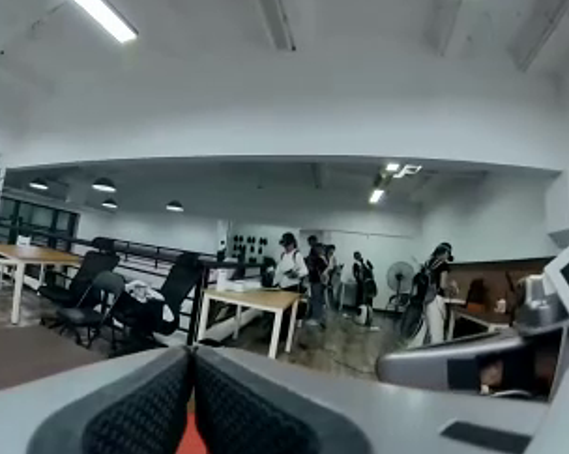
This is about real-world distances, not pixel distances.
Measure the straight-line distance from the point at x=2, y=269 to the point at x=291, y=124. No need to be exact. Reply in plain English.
approx 15 ft

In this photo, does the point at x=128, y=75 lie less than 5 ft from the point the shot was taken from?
no

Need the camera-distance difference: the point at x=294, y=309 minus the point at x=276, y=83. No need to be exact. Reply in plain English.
The point at x=294, y=309 sits 2 ft further back.

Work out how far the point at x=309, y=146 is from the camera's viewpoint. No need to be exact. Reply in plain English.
Approximately 8 ft.

